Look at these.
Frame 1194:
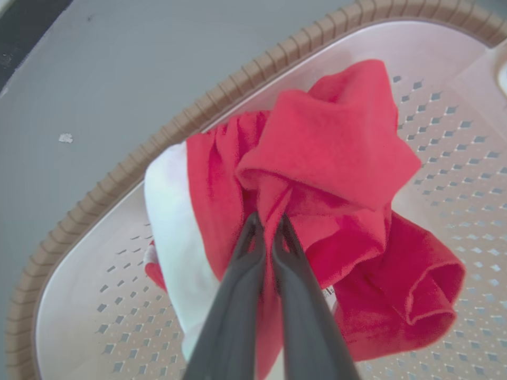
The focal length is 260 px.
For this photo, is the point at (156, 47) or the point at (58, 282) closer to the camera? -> The point at (58, 282) is closest.
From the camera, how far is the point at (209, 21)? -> It's 0.267 meters away.
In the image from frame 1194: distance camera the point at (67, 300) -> The camera is 0.161 meters from the point at (67, 300).
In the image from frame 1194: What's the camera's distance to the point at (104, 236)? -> It's about 0.141 meters away.
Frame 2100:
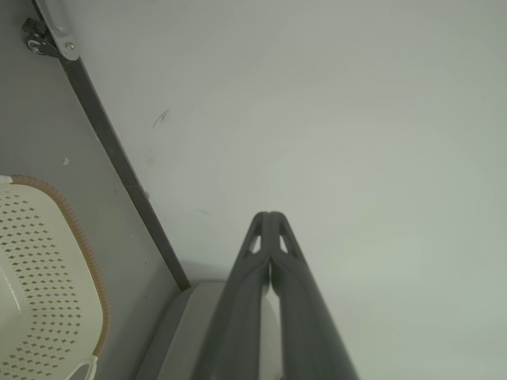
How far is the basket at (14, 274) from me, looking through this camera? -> Roughly 0.400 meters.
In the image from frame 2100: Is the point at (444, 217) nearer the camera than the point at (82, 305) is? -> No
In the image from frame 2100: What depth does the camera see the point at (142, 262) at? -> The camera is 0.720 meters from the point at (142, 262).
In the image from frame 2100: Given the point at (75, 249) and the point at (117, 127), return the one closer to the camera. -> I'd say the point at (75, 249).
